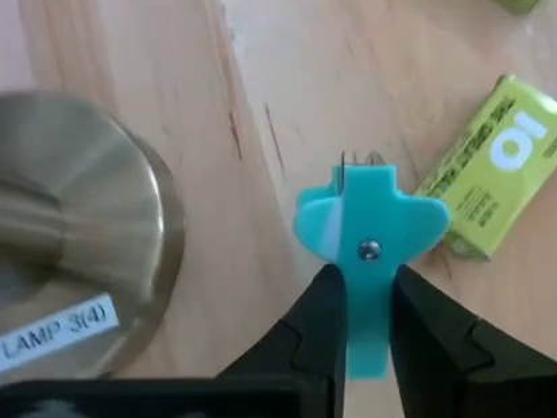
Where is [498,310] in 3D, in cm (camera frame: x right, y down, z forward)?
(6.6, 3.1, 12.5)

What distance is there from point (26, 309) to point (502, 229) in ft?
0.44

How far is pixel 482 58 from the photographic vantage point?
14.3 centimetres

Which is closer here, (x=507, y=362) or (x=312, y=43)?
(x=507, y=362)

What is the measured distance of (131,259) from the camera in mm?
130

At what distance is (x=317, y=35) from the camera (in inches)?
6.09

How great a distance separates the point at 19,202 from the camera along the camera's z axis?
0.12 metres

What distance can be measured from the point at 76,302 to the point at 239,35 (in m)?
0.10

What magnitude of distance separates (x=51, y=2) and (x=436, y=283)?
171 mm

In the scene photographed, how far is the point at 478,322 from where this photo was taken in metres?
0.07

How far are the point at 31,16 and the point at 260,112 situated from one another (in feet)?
0.32

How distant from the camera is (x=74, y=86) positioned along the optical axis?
165mm

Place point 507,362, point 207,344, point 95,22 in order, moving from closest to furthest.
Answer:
point 507,362 < point 207,344 < point 95,22

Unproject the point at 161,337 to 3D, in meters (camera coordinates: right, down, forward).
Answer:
(-0.036, 0.040, 0.141)

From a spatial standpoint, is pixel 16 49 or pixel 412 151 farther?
pixel 16 49

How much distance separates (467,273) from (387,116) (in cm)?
5.7

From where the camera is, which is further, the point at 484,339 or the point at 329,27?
the point at 329,27

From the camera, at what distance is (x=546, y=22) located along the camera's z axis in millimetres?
142

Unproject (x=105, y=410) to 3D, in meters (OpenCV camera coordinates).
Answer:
(-0.013, 0.015, 0.035)

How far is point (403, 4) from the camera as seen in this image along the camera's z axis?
0.498ft

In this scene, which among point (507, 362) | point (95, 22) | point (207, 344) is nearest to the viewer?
point (507, 362)

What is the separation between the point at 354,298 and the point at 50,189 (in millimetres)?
96

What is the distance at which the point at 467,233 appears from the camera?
11.8 cm
